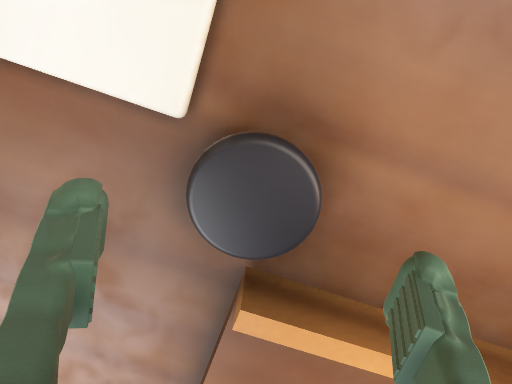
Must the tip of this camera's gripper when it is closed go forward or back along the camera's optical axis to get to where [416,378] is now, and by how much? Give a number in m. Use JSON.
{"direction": "back", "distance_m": 0.030}

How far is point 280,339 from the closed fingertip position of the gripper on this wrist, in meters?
0.063

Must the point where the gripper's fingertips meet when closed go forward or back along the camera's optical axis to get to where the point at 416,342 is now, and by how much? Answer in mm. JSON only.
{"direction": "back", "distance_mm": 32}

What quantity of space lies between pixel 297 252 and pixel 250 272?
0.026 m

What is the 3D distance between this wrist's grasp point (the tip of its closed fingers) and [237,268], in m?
0.071

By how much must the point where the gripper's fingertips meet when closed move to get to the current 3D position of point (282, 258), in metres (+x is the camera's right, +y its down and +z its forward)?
(0.014, 0.014, 0.064)

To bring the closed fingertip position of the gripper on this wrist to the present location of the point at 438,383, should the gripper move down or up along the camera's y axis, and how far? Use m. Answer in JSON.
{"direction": "down", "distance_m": 0.026}

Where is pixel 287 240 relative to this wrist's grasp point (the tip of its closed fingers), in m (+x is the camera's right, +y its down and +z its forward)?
(0.014, 0.001, 0.035)

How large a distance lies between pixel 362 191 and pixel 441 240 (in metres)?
0.049

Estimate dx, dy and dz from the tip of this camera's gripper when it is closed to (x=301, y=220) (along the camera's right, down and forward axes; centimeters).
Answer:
(2.0, -0.8, 3.1)

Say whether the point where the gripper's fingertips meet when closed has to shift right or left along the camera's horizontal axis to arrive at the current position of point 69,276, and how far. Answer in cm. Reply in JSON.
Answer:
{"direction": "left", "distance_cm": 4.3}

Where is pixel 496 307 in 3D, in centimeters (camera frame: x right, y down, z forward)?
(12.9, 6.2, 20.3)

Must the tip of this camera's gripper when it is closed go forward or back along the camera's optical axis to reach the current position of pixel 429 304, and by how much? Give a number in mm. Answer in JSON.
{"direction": "back", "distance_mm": 24}

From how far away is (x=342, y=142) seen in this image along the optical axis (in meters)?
0.174

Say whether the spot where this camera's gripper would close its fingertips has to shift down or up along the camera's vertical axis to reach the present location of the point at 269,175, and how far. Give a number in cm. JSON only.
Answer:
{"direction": "up", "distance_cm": 2.7}

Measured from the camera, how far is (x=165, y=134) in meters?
0.177

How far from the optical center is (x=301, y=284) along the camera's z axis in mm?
203

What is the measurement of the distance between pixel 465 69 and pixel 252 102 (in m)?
0.091

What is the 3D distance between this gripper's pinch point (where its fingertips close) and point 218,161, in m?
0.043

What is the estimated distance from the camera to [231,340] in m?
0.205
